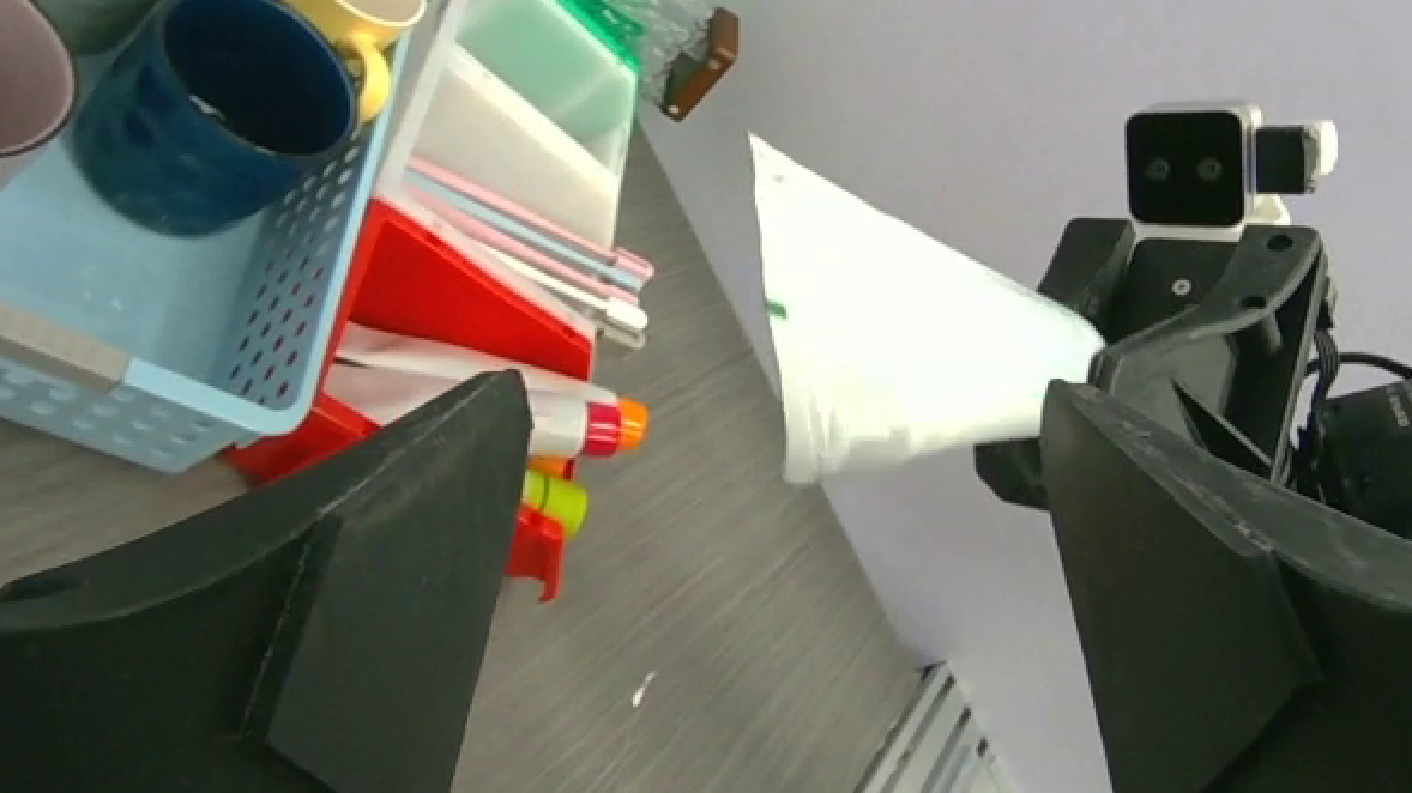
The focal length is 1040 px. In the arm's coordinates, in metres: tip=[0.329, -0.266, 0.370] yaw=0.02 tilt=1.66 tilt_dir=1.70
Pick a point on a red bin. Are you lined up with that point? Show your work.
Red bin: at (439, 281)
Where the gripper would land if lowered straight down: (776, 398)
Error right in the image ≈ 0.070 m (measured in the arm's xy plane; from this camera angle, the point appears left of the landing spot)
Error up in the image ≈ 0.280 m
Image right, in the arm's axes = (cos(yaw), sin(yaw)) = (cos(0.02), sin(0.02)) = (1.000, 0.020)
Image up, in the arm's axes = (-sin(yaw), cos(yaw)) = (-0.020, 1.000)
Move = error right × image right + error up × image up = 0.070 × (1.000, 0.020) + 0.280 × (-0.020, 1.000) = (0.064, 0.281) m
Goal = tip + move = (0.329, -0.266) + (0.064, 0.281) = (0.393, 0.015) m
Length of the move = √(0.064² + 0.281²) = 0.288 m
Lined up (within 0.02 m)? 0.288 ≥ 0.02, so no
